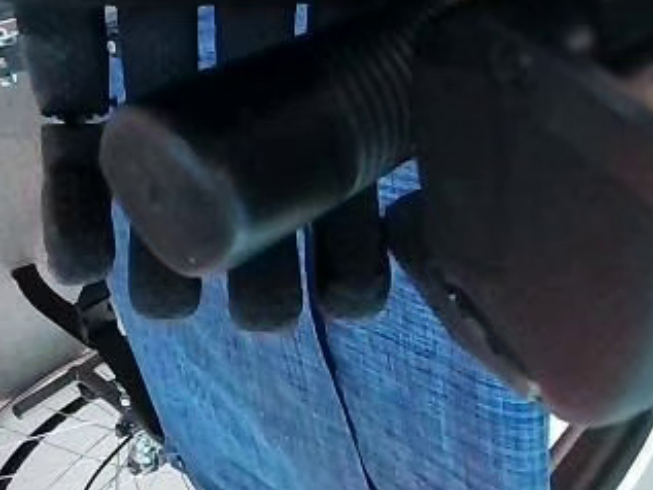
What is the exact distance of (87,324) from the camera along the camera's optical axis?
0.67 metres

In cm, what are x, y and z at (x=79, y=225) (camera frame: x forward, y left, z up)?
(11.3, 4.7, 0.4)

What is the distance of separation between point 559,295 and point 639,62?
28mm

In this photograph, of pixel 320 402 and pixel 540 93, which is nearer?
pixel 540 93

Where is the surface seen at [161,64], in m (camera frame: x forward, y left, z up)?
(0.098, 0.027, 0.030)

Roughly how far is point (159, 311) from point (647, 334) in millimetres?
96

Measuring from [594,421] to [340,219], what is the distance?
5.3cm

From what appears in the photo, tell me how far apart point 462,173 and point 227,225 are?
3.0cm

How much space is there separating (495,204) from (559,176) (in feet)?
0.04

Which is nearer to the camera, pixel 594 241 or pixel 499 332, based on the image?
pixel 594 241

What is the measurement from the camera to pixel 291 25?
0.308ft

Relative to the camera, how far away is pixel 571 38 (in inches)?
2.43

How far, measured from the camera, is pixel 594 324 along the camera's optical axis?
0.07m

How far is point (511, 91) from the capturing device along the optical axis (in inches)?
2.65

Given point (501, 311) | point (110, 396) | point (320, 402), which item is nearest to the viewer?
point (501, 311)

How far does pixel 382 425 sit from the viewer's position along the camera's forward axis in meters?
0.32

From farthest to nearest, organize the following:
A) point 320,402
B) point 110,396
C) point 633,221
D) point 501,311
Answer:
point 110,396 > point 320,402 > point 501,311 > point 633,221

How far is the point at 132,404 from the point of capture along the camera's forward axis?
63.5cm

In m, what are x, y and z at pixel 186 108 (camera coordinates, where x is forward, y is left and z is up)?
(0.079, 0.018, 0.018)

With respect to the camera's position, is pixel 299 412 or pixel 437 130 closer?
pixel 437 130

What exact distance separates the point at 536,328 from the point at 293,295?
5.2 cm

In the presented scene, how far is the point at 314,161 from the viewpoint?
3.27 inches

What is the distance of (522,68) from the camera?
6.5cm
